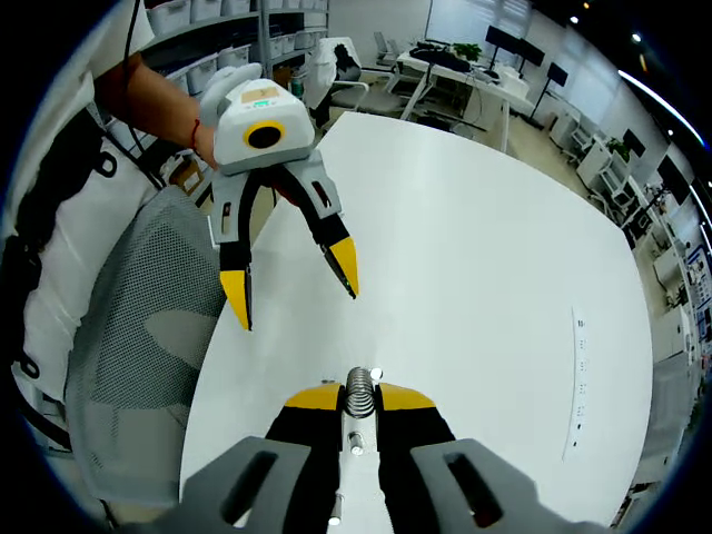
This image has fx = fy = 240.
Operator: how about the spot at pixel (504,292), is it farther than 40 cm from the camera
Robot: No
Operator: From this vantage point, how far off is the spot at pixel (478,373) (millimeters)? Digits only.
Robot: 257
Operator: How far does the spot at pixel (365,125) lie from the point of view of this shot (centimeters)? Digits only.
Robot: 51.1
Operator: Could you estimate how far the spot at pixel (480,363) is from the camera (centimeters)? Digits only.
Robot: 26.3
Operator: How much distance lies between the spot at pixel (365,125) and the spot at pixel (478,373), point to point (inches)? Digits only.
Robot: 23.1
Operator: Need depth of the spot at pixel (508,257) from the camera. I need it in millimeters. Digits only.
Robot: 345
